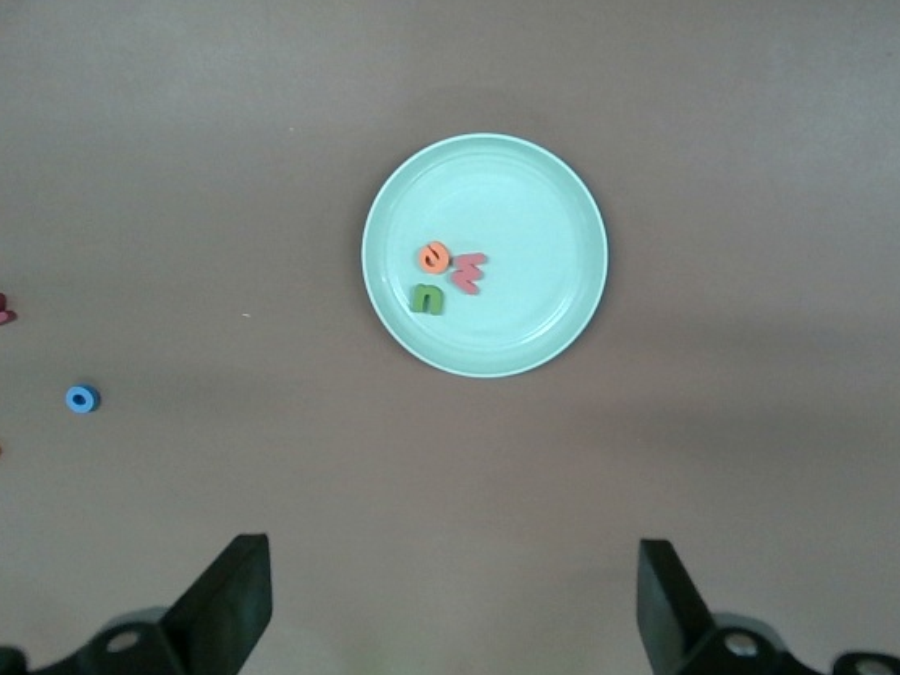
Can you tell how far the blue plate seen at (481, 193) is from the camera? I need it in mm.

Approx. 512 millimetres

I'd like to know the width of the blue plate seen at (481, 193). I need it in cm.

Approx. 19.8 centimetres

